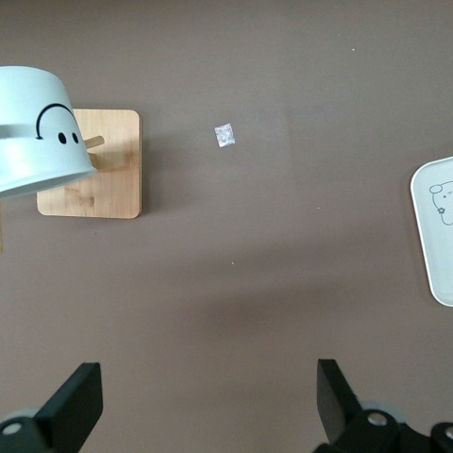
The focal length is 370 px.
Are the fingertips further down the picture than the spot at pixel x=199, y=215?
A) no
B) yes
B
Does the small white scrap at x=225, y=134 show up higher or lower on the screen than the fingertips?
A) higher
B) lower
A
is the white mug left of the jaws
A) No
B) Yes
B
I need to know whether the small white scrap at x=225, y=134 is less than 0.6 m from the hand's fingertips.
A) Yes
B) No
A
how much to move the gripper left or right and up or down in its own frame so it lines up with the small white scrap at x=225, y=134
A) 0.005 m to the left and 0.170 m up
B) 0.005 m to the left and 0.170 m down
A
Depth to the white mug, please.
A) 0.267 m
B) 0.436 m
A
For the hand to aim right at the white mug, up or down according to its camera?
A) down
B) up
B
